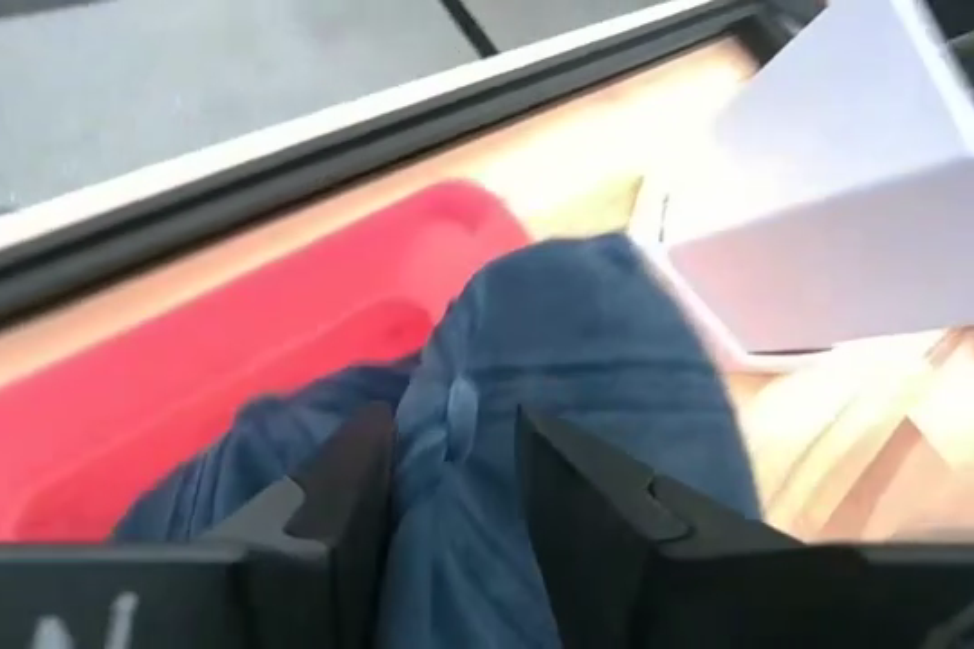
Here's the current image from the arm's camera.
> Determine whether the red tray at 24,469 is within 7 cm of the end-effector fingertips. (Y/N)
N
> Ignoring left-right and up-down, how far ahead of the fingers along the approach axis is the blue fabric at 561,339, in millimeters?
26 mm
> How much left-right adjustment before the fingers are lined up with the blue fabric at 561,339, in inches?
1.0 in to the right
